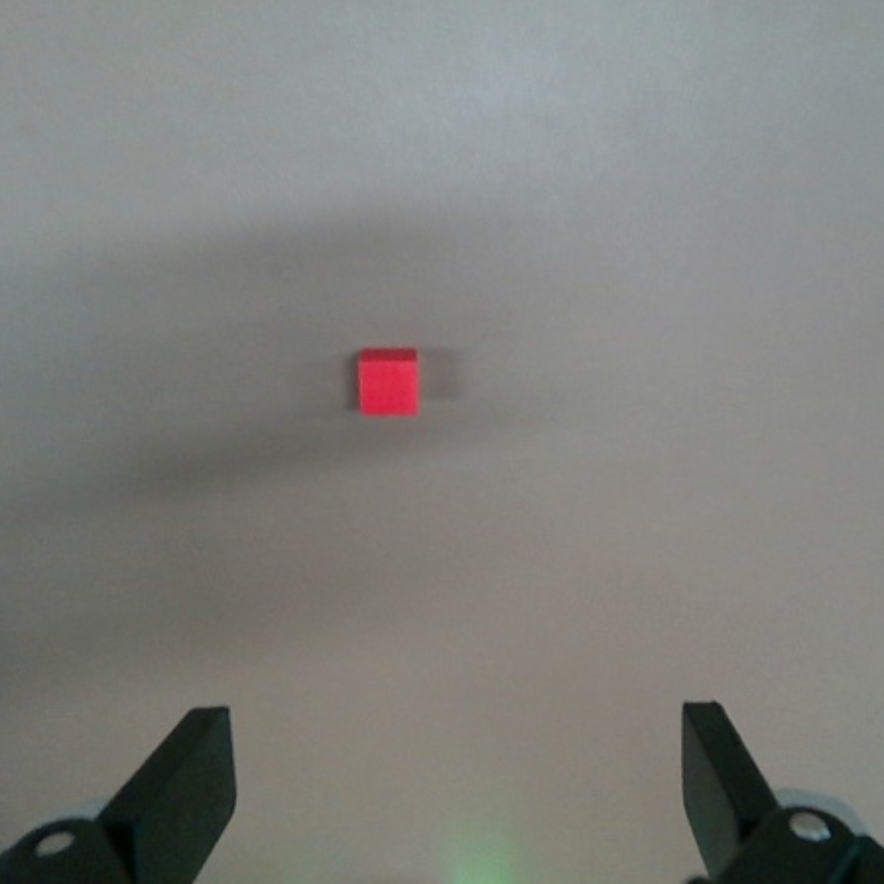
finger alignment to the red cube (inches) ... 2.4 to the left; 2.6 up
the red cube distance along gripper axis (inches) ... 12.6
